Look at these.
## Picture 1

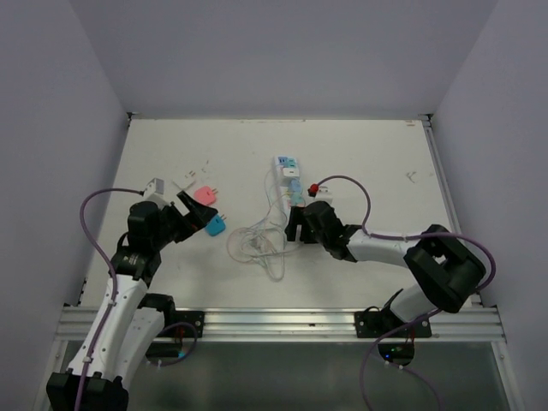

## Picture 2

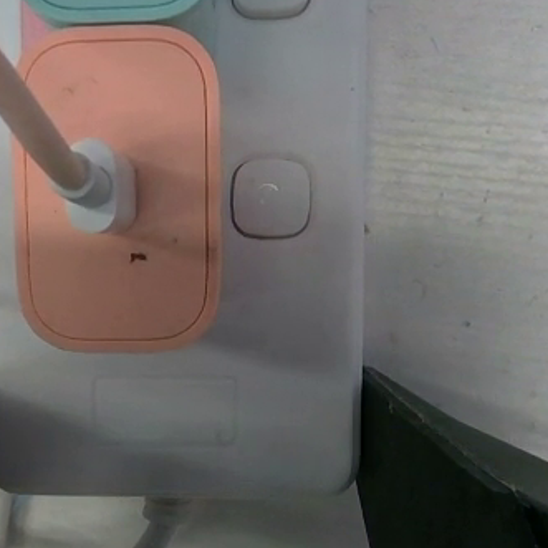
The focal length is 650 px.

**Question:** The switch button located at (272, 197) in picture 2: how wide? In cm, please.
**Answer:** 1.5 centimetres wide.

